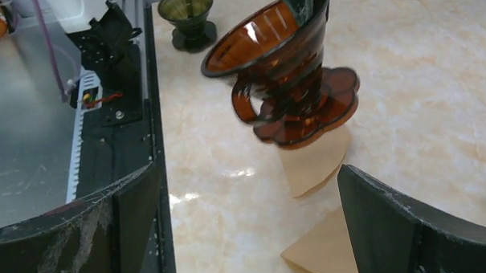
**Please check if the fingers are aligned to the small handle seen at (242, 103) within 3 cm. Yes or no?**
yes

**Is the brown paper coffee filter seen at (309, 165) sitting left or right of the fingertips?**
right

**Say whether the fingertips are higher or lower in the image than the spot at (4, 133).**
lower

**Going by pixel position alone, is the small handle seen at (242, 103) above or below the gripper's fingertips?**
above

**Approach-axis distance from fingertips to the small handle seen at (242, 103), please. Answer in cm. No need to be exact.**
6 cm

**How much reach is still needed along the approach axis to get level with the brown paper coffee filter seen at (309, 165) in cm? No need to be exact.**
17 cm

